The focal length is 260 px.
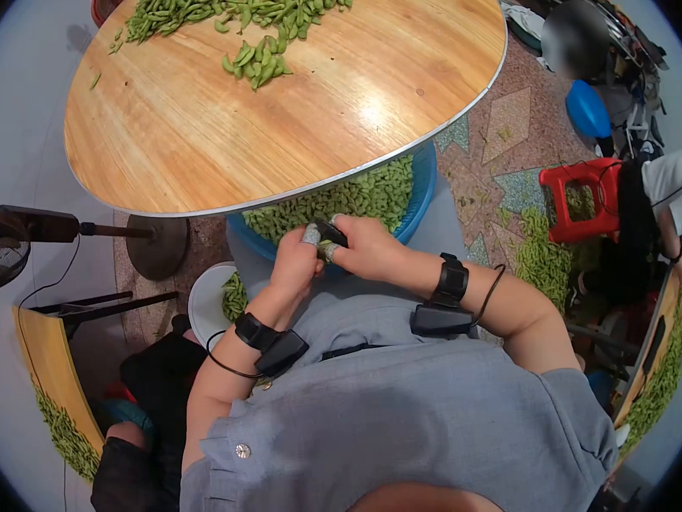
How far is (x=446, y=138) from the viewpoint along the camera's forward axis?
1.040 m

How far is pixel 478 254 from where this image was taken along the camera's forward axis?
1050 millimetres

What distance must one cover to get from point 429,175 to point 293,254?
0.283 m

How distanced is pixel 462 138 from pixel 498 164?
22.0 centimetres

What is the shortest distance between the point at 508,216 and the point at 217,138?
1214 millimetres

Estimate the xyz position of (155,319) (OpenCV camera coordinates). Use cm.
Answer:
(-98.0, 34.7, 110.1)

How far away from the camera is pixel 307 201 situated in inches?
18.38

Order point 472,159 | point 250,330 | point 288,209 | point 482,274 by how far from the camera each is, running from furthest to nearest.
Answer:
1. point 472,159
2. point 288,209
3. point 250,330
4. point 482,274

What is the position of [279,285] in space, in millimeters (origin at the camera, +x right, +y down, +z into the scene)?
(-78, 38, 325)

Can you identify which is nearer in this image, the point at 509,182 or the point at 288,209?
the point at 288,209

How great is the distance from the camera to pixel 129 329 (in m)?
1.091

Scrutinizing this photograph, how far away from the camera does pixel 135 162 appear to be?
300 mm

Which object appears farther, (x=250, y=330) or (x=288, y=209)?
(x=288, y=209)

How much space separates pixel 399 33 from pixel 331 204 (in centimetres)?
32.4

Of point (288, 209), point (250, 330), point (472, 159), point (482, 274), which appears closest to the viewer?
point (482, 274)

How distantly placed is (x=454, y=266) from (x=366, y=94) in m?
0.244

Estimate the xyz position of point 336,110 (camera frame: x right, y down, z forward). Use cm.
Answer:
(-0.5, -18.5, 29.8)

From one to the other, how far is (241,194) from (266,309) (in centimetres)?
14.7

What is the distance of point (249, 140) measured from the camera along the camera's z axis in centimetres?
29.9

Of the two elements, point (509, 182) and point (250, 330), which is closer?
point (250, 330)

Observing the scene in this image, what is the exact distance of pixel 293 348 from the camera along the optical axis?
1.003ft

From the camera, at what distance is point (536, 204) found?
3.427ft

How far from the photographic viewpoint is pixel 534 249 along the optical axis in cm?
102.9
